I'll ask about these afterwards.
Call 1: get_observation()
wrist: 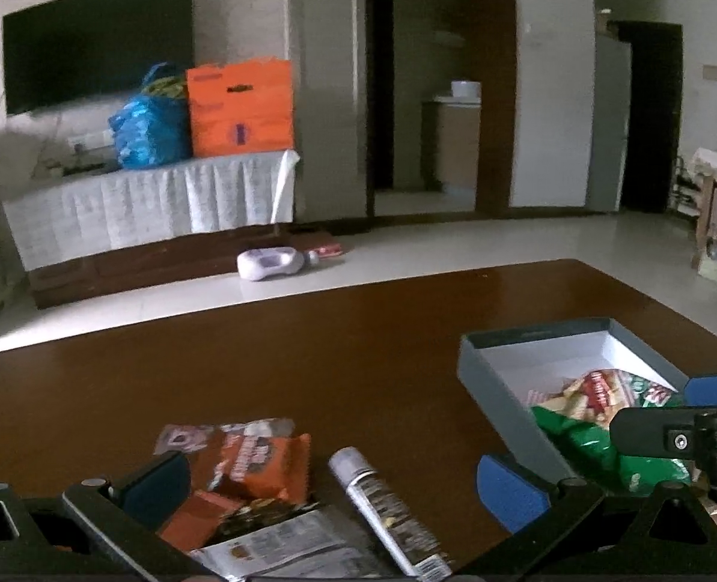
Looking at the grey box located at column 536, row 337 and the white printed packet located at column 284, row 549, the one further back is the grey box.
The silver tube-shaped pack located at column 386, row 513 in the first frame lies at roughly 0.2 m from the camera.
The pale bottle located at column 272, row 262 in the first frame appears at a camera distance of 1.8 m.
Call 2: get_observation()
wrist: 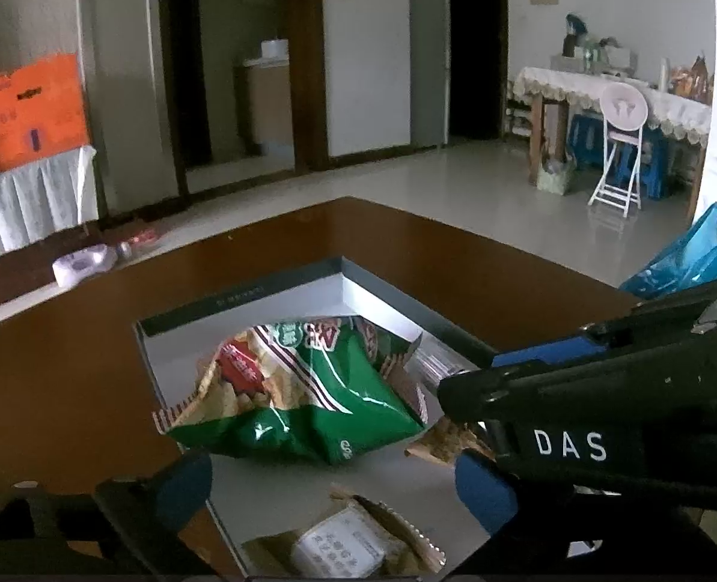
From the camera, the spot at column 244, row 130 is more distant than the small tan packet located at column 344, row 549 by 3.5 m.
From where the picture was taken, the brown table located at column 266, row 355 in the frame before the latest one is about 0.4 m away.
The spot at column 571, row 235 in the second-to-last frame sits 2.7 m from the camera.
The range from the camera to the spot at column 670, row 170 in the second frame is 3.0 m.
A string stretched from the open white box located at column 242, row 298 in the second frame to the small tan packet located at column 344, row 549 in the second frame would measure 0.2 m.
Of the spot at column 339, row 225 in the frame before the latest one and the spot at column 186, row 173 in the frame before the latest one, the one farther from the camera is the spot at column 339, row 225 in the frame before the latest one.
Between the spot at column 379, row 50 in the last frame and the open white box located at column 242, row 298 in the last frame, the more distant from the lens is the spot at column 379, row 50 in the last frame.
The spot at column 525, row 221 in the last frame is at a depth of 2.1 m.
